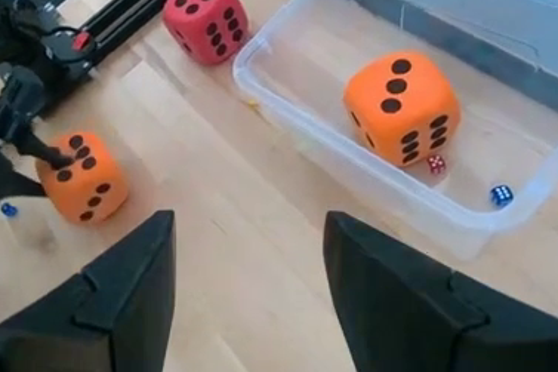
Were the photo reflected across its vertical midline, where would the small die at pixel x=438, y=165 end up, right or left?
Answer:
Left
Tallying items from right to left across the image, does the orange die at pixel x=86, y=188 get tallied before the small die at pixel x=438, y=165?
Answer:
No
